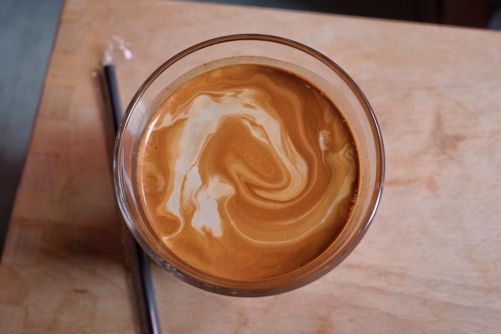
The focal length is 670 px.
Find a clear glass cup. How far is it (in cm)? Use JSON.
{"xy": [262, 56], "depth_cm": 22.4}
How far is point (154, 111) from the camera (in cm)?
22.1
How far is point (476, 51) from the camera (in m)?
0.231
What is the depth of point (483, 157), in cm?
22.5
